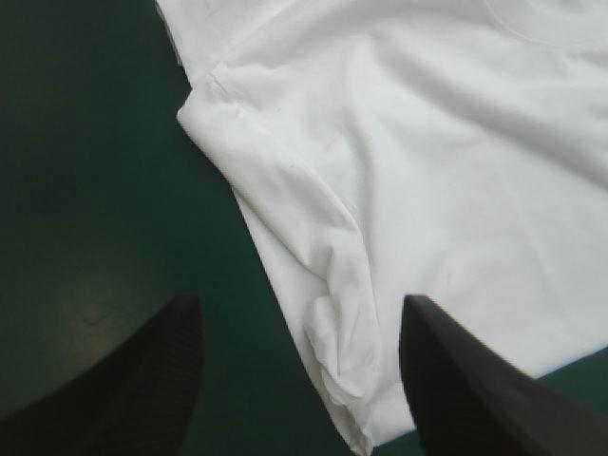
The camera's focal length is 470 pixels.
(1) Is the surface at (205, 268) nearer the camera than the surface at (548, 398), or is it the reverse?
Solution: the surface at (548, 398)
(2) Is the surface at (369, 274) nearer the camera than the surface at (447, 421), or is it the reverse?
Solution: the surface at (447, 421)
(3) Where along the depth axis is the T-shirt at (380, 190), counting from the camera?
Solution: 30 cm
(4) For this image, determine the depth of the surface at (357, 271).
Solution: 29 cm
